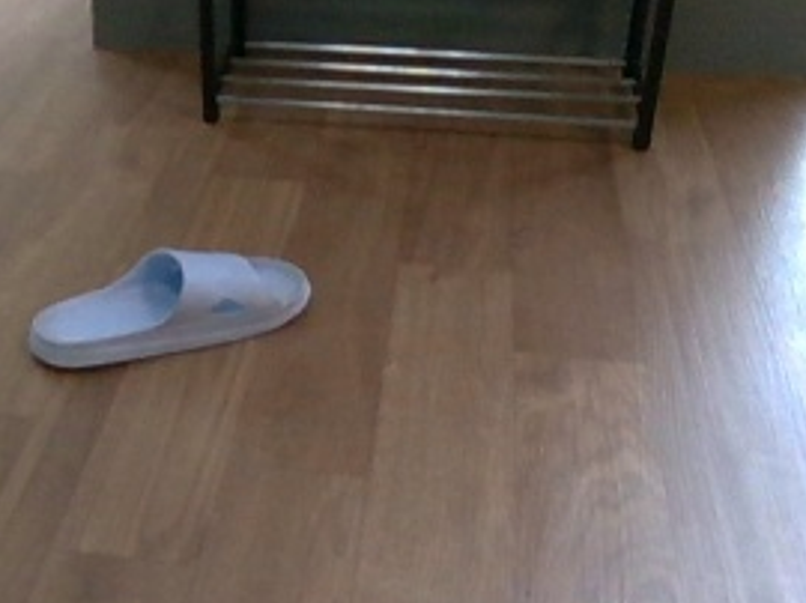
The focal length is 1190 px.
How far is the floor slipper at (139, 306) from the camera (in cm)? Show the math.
Actual size ~ 24.1 cm
Edges: (32, 326), (305, 276)
Size in the image = sqrt((305 - 32)**2 + (326 - 276)**2) = 278 px
Depth = focal length * actual size / size in the image = 1190 * 24.1 / 278 = 103.2 cm
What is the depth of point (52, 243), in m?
1.182
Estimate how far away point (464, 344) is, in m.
1.023
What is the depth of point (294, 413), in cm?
94.8
